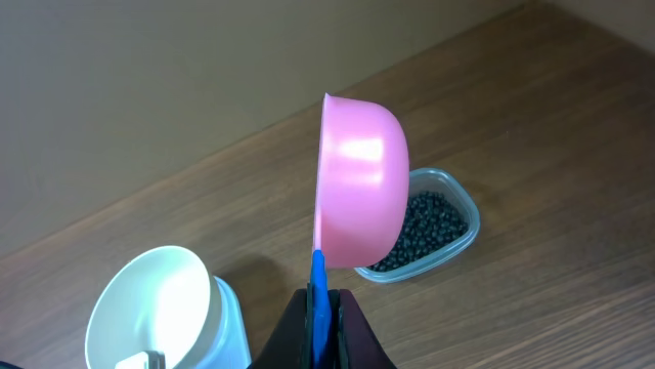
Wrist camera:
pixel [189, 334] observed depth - 43.5 centimetres
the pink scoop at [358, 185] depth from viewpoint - 10.7 centimetres
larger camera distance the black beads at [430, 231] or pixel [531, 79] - Pixel [531, 79]
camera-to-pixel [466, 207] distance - 39.3 centimetres
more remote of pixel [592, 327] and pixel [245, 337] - Pixel [245, 337]
